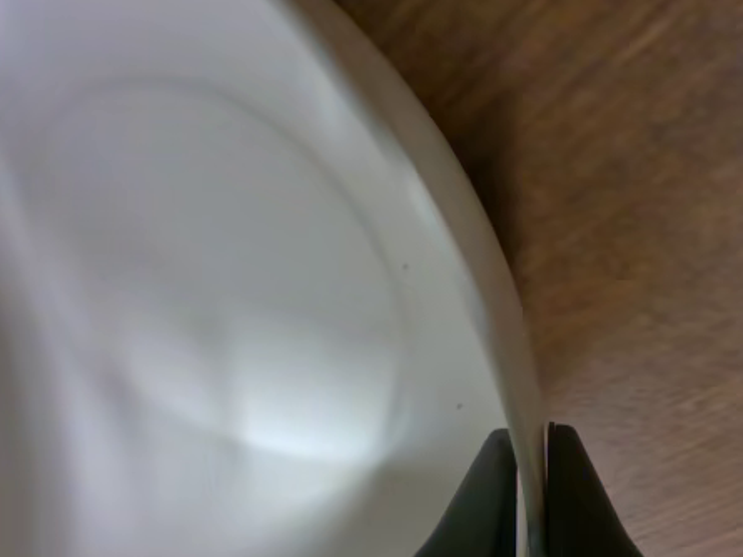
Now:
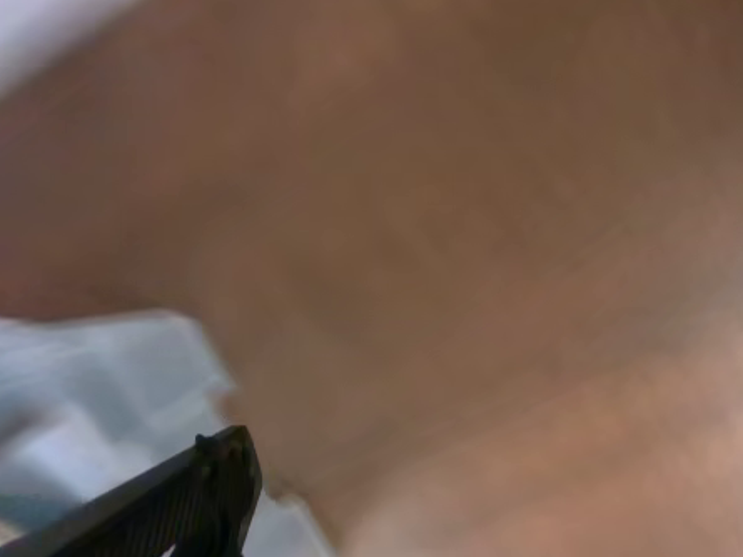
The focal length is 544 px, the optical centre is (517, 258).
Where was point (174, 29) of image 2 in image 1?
out of view
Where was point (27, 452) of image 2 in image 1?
out of view
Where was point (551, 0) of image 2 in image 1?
out of view
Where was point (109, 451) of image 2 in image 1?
out of view
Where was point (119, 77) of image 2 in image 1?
out of view
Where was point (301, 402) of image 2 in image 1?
out of view
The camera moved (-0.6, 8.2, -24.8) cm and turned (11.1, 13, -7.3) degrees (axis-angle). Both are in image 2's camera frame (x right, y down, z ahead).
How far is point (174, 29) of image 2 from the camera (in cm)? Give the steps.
Same point in image 1: out of view, so can't triangulate
Depth ≈ 36.2 cm
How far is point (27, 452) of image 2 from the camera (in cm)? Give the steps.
Same point in image 1: out of view, so can't triangulate
Depth ≈ 42.6 cm
